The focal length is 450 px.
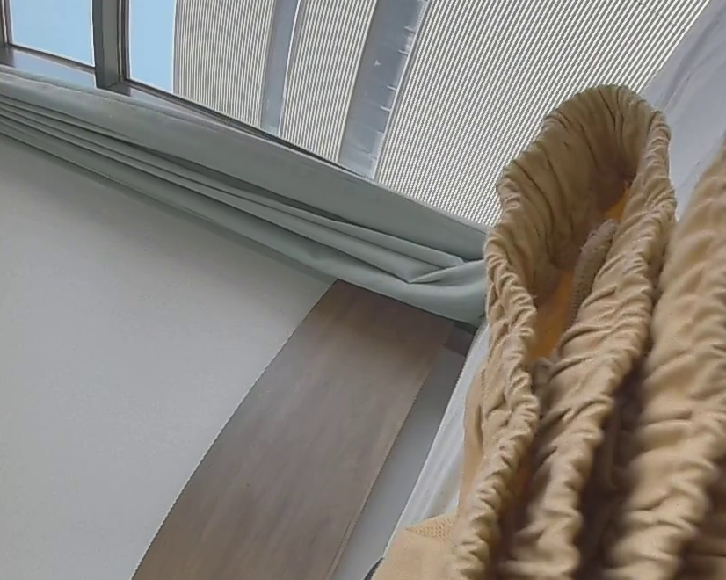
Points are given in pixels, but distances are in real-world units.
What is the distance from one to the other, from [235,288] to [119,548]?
78.7 cm

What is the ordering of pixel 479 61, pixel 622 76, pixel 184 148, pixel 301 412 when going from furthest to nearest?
1. pixel 184 148
2. pixel 301 412
3. pixel 479 61
4. pixel 622 76

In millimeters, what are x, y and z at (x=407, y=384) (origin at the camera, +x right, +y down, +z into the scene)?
(114, 252, 1232)

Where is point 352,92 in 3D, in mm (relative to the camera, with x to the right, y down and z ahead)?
(-46, -503, 1207)

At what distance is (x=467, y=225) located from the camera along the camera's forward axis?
1186 mm

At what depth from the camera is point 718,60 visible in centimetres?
33.3

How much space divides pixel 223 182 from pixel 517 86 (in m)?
0.857

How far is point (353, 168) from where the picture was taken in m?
1.329

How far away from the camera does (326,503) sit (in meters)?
0.983

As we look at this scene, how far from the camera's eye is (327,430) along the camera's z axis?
1.116 meters

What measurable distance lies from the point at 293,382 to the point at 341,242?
1.308 ft

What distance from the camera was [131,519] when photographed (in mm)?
951

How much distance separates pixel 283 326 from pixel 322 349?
15.6 cm

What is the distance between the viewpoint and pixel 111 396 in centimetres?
117.1

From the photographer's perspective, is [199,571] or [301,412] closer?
[199,571]

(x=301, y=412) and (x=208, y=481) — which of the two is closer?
(x=208, y=481)

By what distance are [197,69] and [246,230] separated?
1.753ft

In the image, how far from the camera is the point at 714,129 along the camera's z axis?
25.2cm

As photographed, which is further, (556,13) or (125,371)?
(125,371)

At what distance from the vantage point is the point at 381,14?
1.060m

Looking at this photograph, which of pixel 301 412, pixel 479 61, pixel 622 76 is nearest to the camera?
pixel 622 76

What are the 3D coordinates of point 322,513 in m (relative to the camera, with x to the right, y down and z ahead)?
(-0.114, 0.484, 0.964)

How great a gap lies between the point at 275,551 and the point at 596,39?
126.2 centimetres
